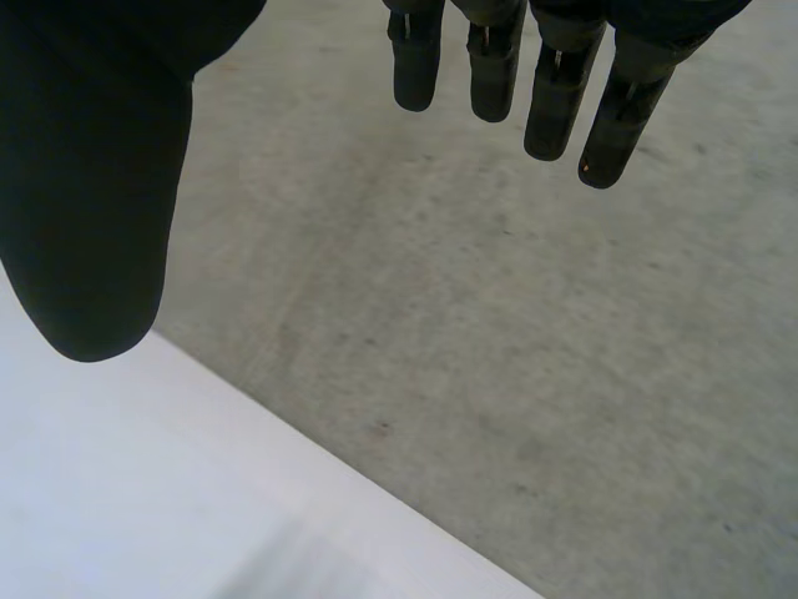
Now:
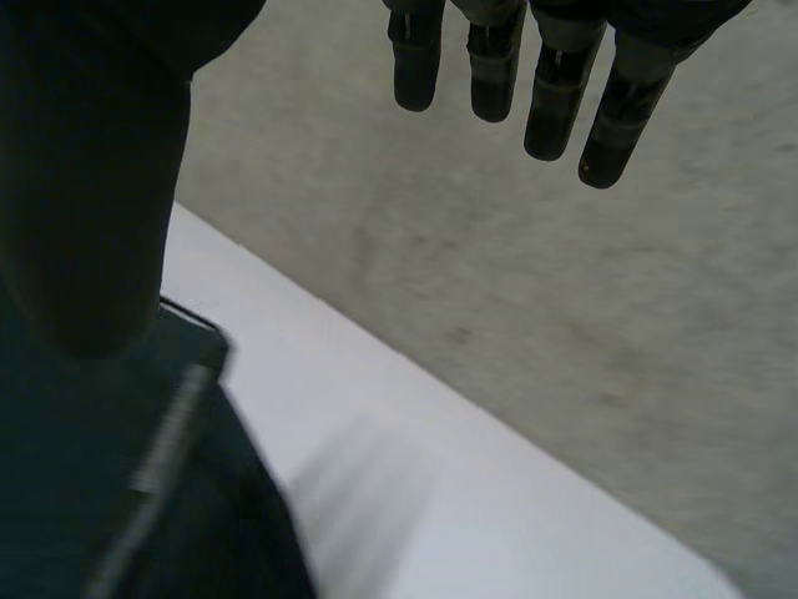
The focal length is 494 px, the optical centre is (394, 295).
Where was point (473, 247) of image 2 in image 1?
[392, 344]
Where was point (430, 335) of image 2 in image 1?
[351, 428]
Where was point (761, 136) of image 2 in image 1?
[633, 255]
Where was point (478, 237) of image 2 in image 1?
[396, 335]
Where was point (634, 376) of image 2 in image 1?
[541, 466]
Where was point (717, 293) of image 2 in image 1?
[608, 390]
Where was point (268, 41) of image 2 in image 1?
[200, 144]
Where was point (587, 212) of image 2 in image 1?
[494, 315]
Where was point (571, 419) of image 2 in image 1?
[486, 510]
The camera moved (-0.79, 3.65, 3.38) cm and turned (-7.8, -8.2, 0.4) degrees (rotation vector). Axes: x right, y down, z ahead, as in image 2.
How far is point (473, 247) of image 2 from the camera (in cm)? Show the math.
Same point in image 1: (392, 344)
Lens distortion: small
With the camera's turn undone = (392, 344) rotated by (7.8, 8.2, -0.4) degrees = (463, 276)
Parallax in y = 276 − 247 = 29 px
Pixels from centre = 276 − 295 = -19 px
Depth = (focal length × move down − pixels from centre × move ahead) / parallax = (494 × 3.65 − (-19) × 3.38) / 29 = (1803.1 − (-64.22)) / 29 = 1867.32 / 29 = 64.4 cm
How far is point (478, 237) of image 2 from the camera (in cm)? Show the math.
Same point in image 1: (396, 335)
Lens distortion: small
With the camera's turn undone = (396, 335) rotated by (7.8, 8.2, -0.4) degrees = (467, 267)
Parallax in y = 267 − 237 = 30 px
Pixels from centre = 267 − 295 = -28 px
Depth = (focal length × move down − pixels from centre × move ahead) / parallax = (494 × 3.65 − (-28) × 3.38) / 30 = (1803.1 − (-94.64)) / 30 = 1897.74 / 30 = 63.3 cm
